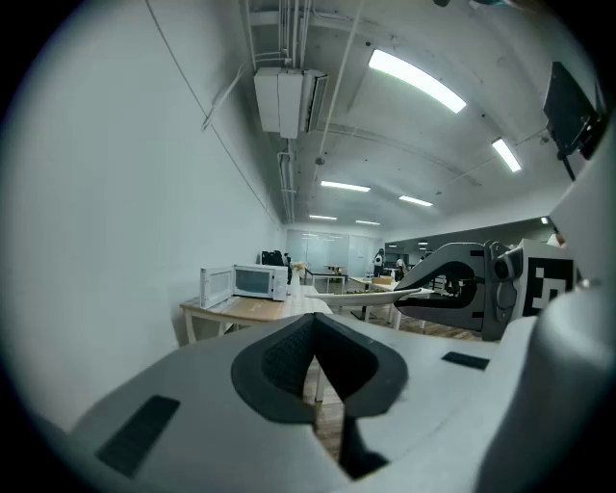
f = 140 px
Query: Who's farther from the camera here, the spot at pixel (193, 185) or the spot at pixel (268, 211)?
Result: The spot at pixel (268, 211)
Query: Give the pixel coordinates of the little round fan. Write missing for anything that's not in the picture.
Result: missing
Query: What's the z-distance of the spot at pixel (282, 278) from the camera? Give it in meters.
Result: Roughly 1.08m
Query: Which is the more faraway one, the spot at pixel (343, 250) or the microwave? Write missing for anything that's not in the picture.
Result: The spot at pixel (343, 250)
